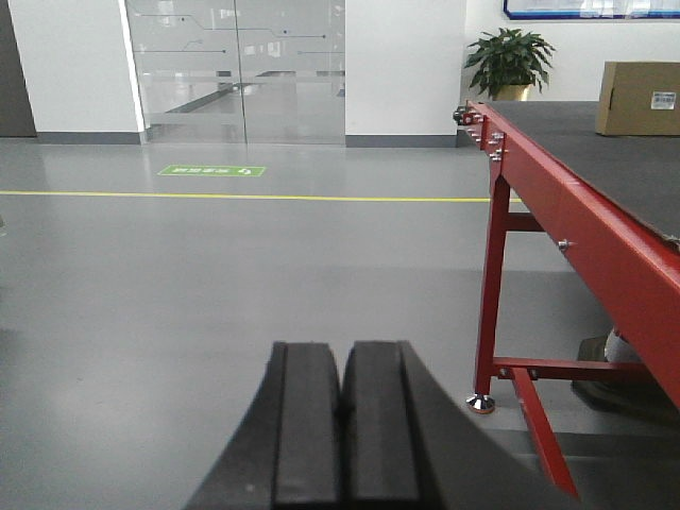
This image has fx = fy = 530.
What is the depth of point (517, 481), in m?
0.076
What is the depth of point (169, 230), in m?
2.684
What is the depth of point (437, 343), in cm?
172.0
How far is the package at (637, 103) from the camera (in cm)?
113.3
